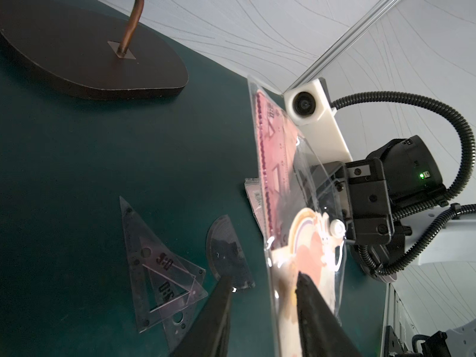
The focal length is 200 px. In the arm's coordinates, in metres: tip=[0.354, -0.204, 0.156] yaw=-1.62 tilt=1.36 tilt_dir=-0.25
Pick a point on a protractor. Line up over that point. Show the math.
Protractor: pixel (227, 253)
Spot straight below the gripper: (266, 286)
Error right in the image ≈ 0.068 m, ignoring height (the point only appears left of the landing spot because of the viewpoint)
Error up in the image ≈ 0.088 m
Image right, in the arm's axes = (cos(yaw), sin(yaw)) = (cos(-1.62), sin(-1.62)) = (-0.049, -0.999)
Image up, in the arm's axes = (-sin(yaw), cos(yaw)) = (0.999, -0.049)
Move = error right × image right + error up × image up = 0.068 × (-0.049, -0.999) + 0.088 × (0.999, -0.049) = (0.085, -0.072) m
Target = tip + move = (0.354, -0.204) + (0.085, -0.072) = (0.439, -0.276) m
Distance to move = √(0.085² + (-0.072)²) = 0.111 m
Lined up before moving (within 0.02 m)? 0.111 ≥ 0.02, so no
